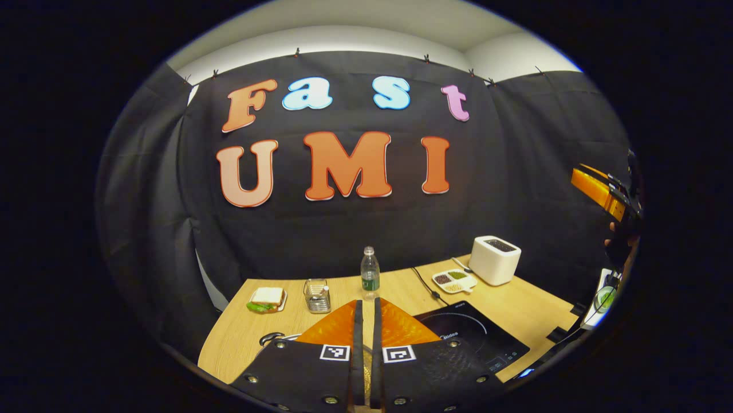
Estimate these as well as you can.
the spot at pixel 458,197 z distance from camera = 32 in
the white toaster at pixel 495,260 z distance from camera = 19 in
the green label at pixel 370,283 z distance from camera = 20 in
